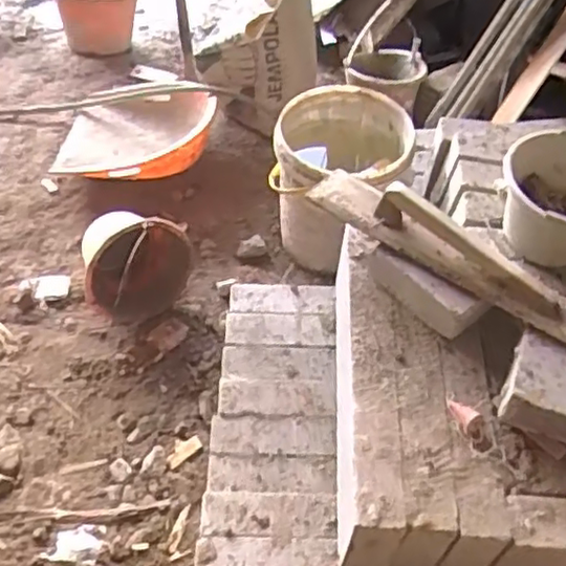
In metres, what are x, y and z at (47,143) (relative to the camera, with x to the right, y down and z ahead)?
(-0.644, -0.383, 1.966)

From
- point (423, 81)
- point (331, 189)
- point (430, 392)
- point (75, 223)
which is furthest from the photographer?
point (423, 81)

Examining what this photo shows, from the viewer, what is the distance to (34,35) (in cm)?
235.4

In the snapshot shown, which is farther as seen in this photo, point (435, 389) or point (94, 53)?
point (94, 53)

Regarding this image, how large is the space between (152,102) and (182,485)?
112.1cm

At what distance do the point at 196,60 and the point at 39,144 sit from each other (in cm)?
48.8

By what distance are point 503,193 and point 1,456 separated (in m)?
1.096

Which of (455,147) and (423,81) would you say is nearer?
(455,147)

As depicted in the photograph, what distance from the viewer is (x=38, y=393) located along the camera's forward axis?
4.996ft

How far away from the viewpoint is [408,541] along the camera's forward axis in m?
1.026

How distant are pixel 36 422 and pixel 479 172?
1.049 metres

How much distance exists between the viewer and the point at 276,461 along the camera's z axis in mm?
1256

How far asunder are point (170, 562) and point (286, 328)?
480 mm

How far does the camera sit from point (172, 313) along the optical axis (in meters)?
1.686

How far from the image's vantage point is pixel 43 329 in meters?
1.620

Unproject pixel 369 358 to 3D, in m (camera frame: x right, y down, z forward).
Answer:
(0.139, 0.122, 1.156)

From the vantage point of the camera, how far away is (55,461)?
1427 mm

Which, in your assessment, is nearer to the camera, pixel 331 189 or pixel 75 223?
pixel 331 189

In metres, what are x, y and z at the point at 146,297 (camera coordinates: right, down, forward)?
(-0.312, 0.032, 1.643)

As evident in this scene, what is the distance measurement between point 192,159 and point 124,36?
29.14 inches

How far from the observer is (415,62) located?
2050mm

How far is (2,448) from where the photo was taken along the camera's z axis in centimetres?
140.8

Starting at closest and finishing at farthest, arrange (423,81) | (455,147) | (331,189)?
(331,189), (455,147), (423,81)
